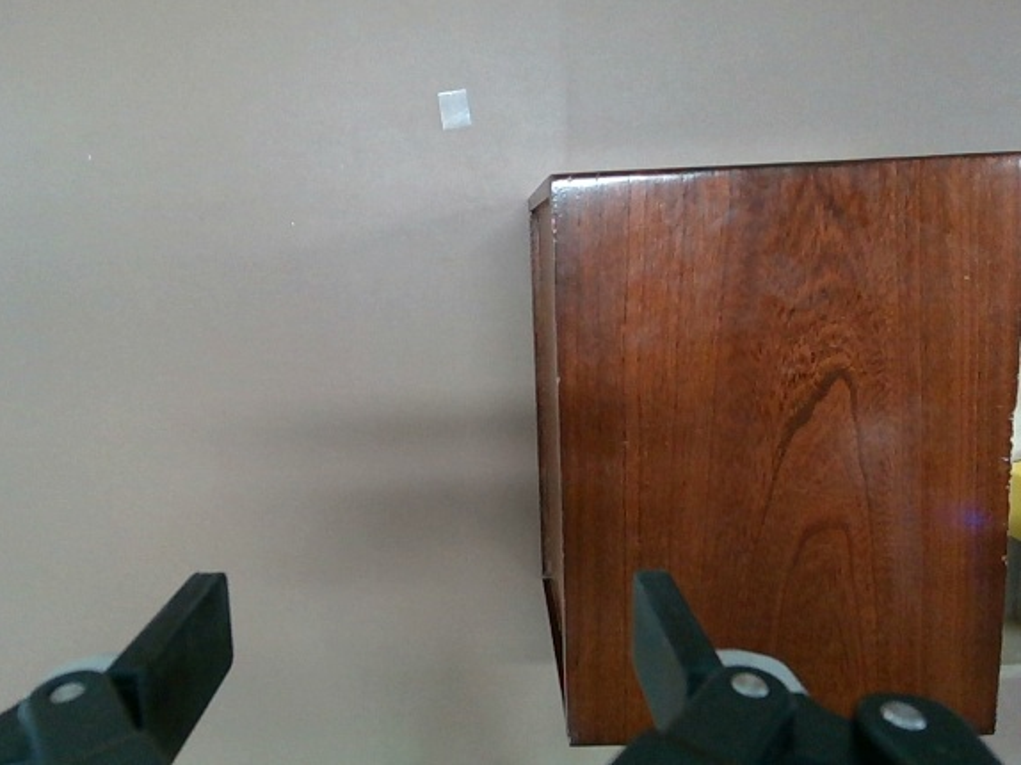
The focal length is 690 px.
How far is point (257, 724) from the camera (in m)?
0.66
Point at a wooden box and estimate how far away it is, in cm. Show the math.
Pixel: (772, 426)
Edges: (774, 166), (791, 664)
Size in the image = √((791 - 774)² + (664 - 166)²) = 498 px
True size ≈ 29.1 cm
Distance from the camera = focal length × true size / size in the image = 690 × 29.1 / 498 = 40.3 cm
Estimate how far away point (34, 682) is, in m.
0.66
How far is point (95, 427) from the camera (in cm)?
61.8
